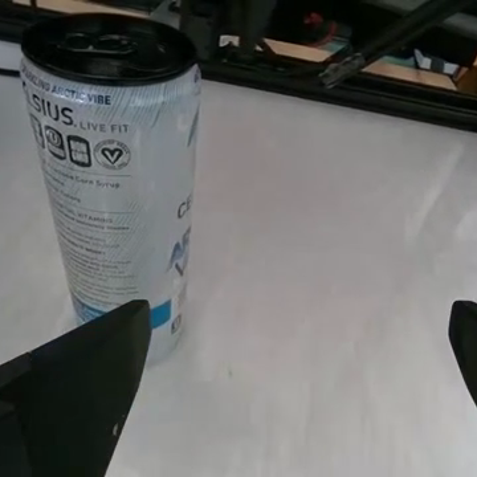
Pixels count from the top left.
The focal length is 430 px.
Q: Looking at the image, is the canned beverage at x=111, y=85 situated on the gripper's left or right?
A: Left
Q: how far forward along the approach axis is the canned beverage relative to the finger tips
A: Approximately 0.034 m
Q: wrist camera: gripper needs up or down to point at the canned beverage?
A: Up
